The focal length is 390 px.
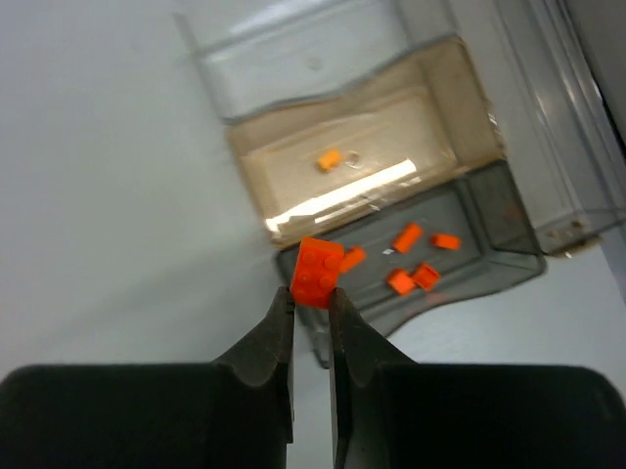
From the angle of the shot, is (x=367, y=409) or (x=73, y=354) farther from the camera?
(x=73, y=354)

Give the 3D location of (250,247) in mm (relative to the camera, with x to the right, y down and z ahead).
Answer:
(-51, 8, 295)

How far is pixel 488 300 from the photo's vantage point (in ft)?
1.009

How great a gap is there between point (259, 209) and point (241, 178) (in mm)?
28

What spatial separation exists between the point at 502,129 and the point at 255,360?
298 mm

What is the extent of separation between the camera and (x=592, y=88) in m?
0.317

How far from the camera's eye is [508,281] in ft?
0.824

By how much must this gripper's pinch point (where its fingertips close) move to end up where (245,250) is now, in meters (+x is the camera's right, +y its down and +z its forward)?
(-0.054, -0.013, 0.146)

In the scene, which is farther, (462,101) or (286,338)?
(462,101)

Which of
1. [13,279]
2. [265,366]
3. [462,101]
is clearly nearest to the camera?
[265,366]

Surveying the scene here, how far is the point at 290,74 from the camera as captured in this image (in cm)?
29.4

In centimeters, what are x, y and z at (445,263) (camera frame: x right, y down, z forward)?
(10.1, 2.1, 30.4)

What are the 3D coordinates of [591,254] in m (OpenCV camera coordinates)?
(0.226, 0.014, 0.315)

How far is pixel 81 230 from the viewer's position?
0.287 m

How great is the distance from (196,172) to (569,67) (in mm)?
313

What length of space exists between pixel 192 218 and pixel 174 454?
0.276m

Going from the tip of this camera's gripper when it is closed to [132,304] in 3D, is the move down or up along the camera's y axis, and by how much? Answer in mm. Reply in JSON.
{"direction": "down", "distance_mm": 28}

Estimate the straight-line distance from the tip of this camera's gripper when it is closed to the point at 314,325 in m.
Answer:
0.156

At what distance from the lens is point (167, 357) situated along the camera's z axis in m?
0.293

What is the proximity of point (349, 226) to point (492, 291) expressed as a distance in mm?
110

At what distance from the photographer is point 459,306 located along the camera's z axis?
307 mm

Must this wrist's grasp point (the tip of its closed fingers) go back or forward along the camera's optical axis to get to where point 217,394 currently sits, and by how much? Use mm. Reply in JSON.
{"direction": "back", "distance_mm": 108}

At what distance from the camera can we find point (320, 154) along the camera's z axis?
0.971ft

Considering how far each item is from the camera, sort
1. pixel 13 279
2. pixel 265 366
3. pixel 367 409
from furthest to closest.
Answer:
pixel 13 279 → pixel 265 366 → pixel 367 409

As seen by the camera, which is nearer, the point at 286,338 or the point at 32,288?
the point at 286,338

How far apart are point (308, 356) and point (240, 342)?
221 millimetres

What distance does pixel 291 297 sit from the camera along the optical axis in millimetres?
131
